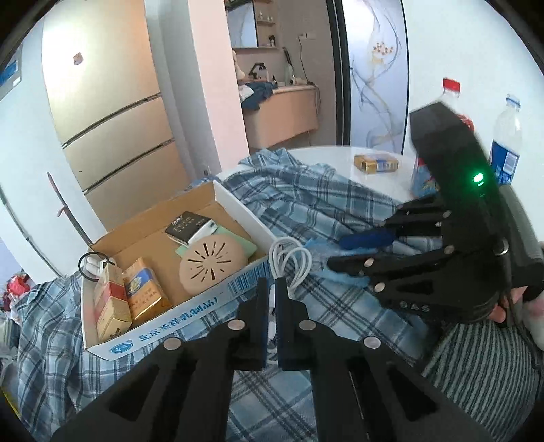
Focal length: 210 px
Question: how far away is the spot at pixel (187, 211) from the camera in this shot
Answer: ~292 mm

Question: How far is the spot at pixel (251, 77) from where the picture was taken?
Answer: ~1441 mm

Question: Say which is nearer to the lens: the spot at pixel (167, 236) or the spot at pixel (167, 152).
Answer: The spot at pixel (167, 236)

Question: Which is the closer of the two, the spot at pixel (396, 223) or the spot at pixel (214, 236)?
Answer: The spot at pixel (396, 223)

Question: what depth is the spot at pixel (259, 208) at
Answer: ~314 mm

